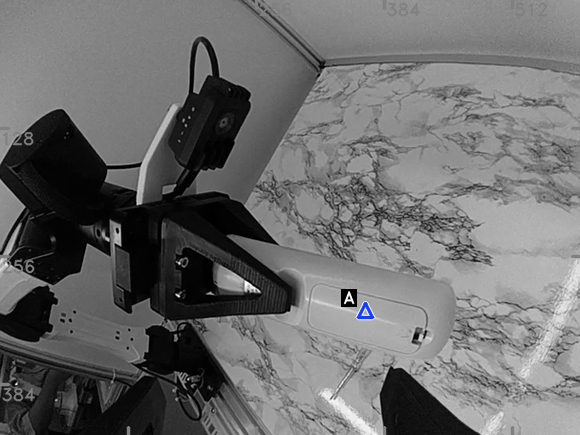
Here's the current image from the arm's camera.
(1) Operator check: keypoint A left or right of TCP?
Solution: Right
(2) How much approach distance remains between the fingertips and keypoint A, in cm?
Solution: 5.7 cm
